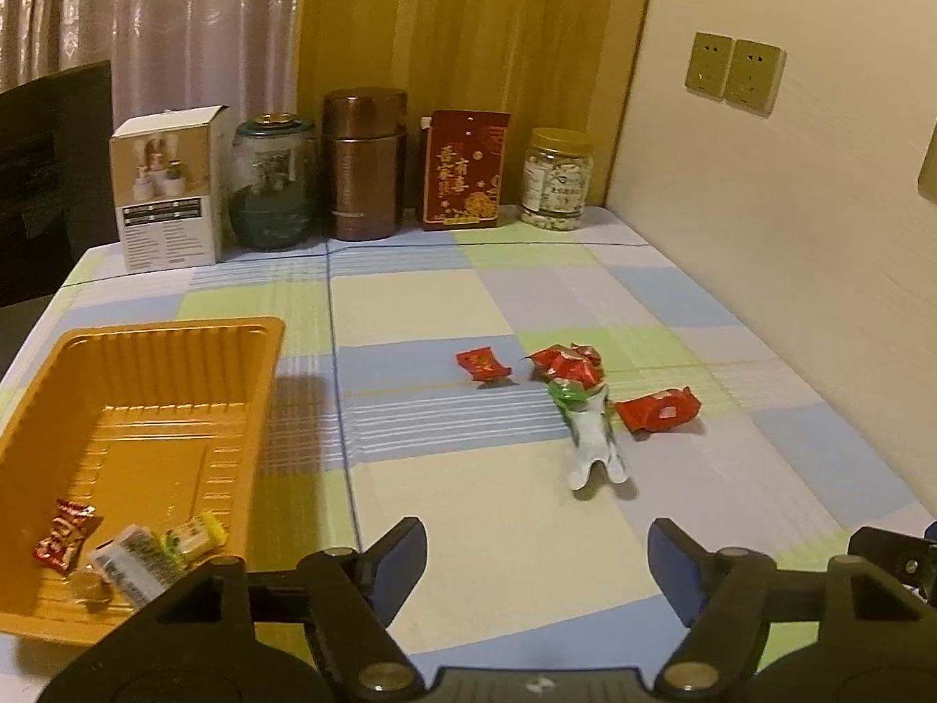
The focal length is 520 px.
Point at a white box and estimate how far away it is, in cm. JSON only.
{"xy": [171, 162], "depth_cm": 43.8}
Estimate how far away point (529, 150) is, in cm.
69.4
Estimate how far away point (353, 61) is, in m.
0.559
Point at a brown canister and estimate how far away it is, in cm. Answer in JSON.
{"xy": [364, 121], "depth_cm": 54.5}
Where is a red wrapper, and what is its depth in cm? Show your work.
Pixel: (671, 408)
Edge pixels: (623, 421), (699, 401)
Span in the image = sqrt((699 - 623)**2 + (421 - 401)**2) = 79 px
Actual span ~ 6.5 cm
Distance from the camera = focal length * actual span / span in the image = 520 * 6.5 / 79 = 42.8 cm
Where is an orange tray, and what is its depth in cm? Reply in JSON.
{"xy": [143, 423], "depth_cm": 33.2}
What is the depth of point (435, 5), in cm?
54.6
